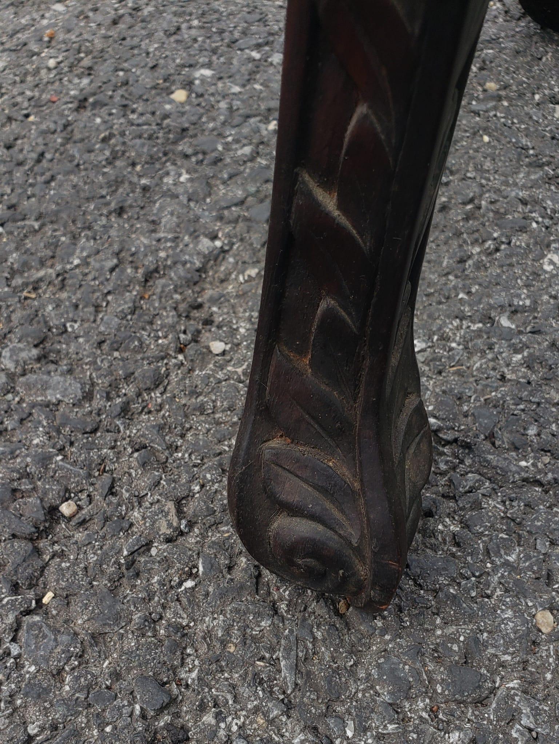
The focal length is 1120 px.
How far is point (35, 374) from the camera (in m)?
0.381
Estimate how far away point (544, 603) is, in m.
0.316
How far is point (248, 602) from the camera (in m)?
0.315
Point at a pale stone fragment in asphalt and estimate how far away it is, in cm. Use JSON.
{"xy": [288, 660], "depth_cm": 30.3}
